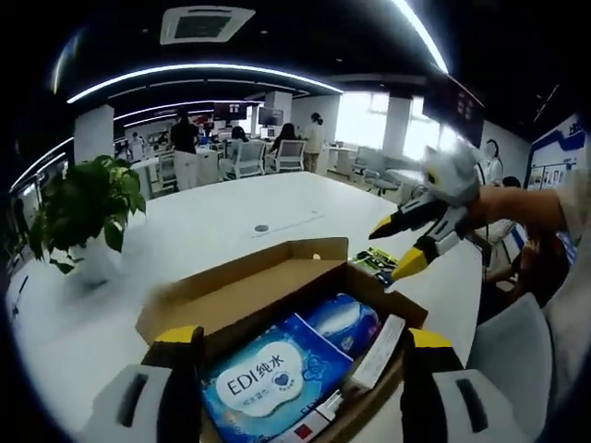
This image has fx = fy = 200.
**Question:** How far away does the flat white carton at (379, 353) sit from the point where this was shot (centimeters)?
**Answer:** ~19.0 centimeters

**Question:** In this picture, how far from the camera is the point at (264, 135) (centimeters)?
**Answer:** ~325.2 centimeters

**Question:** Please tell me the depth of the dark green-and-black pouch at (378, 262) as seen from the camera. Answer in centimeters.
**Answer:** ~45.4 centimeters

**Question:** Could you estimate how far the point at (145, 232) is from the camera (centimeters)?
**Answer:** ~47.5 centimeters

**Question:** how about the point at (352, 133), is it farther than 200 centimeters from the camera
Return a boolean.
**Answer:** true

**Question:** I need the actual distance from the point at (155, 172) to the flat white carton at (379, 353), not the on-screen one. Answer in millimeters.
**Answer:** ~3521 millimeters

